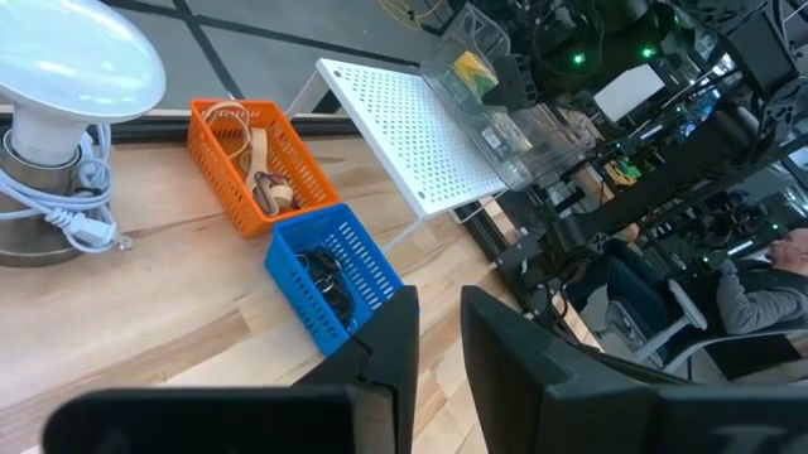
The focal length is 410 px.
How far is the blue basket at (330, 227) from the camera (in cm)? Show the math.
Physical size ≈ 11.6 cm
Opposite edges: (288, 299), (372, 241)
Size in pixels = sqrt((372 - 288)^2 + (299 - 241)^2) = 102 px
Distance from the camera = focal length * physical size / size in pixels = 410 * 11.6 / 102 = 46.6 cm
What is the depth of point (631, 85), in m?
1.81
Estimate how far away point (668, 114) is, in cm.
178.1
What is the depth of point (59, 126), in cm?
24.3
